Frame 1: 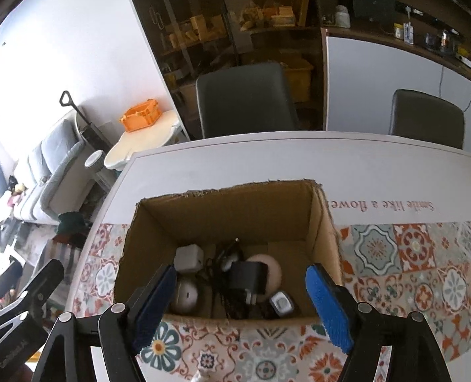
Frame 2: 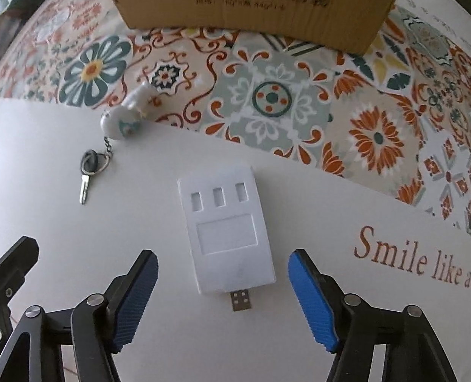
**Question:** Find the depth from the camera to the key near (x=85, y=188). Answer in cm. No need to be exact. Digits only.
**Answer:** 16

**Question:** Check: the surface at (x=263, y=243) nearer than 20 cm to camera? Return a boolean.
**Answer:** True

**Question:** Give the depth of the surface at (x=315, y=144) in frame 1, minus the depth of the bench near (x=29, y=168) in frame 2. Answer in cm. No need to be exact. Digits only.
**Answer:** 32

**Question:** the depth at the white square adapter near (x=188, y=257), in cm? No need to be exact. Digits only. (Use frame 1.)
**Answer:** 31

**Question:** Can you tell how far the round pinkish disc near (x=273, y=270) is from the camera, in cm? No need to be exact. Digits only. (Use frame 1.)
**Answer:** 26

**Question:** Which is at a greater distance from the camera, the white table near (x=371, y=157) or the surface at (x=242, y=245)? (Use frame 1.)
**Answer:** white table near (x=371, y=157)

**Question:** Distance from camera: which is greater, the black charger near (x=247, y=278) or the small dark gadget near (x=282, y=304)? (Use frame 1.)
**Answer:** black charger

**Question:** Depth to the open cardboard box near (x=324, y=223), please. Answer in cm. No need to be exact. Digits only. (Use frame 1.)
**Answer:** 20

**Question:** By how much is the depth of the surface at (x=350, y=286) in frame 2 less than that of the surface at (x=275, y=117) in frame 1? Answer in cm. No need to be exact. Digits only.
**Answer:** 66

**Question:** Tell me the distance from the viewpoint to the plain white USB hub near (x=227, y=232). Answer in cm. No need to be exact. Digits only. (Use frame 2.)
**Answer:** 14

